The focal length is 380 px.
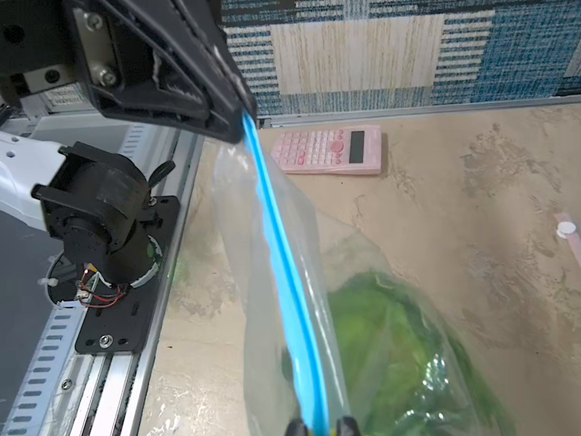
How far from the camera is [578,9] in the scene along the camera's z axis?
0.527 m

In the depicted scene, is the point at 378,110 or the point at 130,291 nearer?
the point at 130,291

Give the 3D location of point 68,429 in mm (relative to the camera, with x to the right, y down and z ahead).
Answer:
(-209, 187, 372)

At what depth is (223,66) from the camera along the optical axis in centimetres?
13.4

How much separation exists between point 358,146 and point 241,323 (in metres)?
0.272

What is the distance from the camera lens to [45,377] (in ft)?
1.331

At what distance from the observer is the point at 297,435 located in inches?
3.41

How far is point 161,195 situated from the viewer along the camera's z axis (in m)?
0.540

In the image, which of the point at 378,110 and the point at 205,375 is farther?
the point at 378,110

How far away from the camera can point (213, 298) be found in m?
0.435

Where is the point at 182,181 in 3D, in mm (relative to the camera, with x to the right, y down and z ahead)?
(-148, -47, 552)

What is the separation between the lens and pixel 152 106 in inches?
6.23

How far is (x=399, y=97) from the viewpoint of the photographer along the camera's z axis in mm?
649

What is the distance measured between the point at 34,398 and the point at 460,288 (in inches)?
17.65

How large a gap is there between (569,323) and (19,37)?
18.19 inches

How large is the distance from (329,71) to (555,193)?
14.50 inches

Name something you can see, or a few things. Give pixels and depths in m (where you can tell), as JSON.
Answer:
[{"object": "pink calculator", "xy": [331, 149], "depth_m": 0.535}, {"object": "chinese cabbages", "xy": [404, 368]}, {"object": "blue zip strip", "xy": [287, 279]}]

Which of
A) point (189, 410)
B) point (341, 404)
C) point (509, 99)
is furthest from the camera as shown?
point (509, 99)
